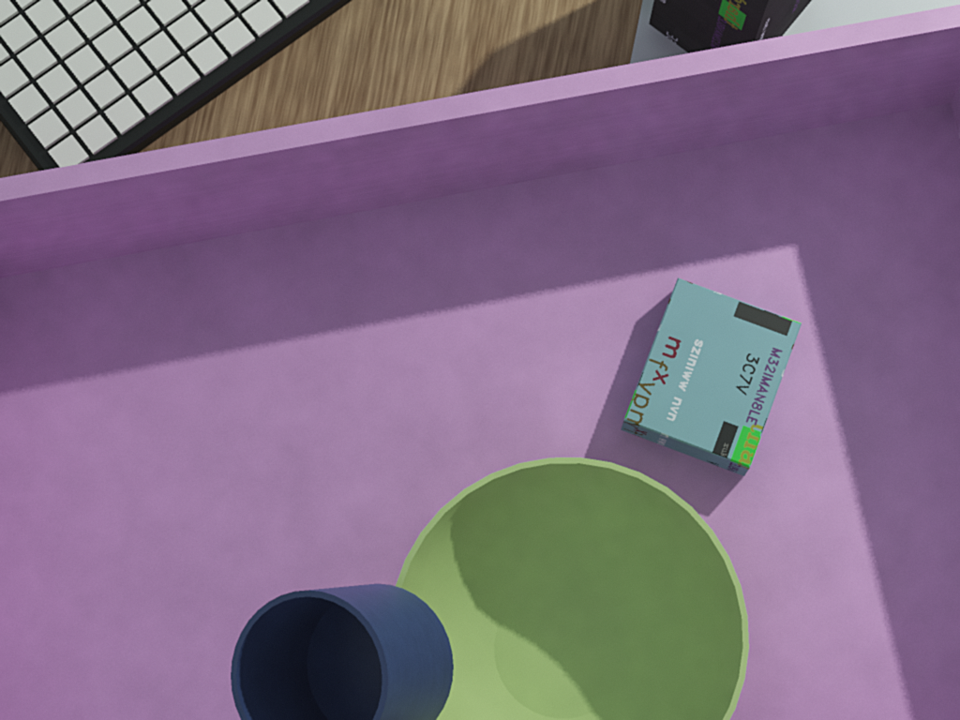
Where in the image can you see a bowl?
[581, 598]

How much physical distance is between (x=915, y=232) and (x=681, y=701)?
29.6 cm

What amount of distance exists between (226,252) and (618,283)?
0.217 m

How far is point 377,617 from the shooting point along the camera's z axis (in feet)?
3.233

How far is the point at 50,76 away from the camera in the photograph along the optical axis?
46.87 inches

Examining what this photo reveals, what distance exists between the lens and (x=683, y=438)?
1.131m

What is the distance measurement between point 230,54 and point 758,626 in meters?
0.430

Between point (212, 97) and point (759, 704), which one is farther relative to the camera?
point (212, 97)

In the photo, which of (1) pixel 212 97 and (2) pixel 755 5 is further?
(1) pixel 212 97

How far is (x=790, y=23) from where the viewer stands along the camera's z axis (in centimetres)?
121.4

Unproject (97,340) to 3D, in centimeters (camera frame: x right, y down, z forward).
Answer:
(-20.8, -1.0, 116.6)

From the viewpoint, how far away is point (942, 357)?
3.835 feet

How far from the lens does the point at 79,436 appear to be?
1152 millimetres

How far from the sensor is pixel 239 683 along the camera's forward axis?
99.8 cm

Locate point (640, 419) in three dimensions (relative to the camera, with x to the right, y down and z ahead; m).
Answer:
(0.085, 0.032, 1.133)

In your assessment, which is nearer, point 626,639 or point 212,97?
point 626,639

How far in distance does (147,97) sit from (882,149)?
41.2cm

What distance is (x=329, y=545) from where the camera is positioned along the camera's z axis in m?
1.139
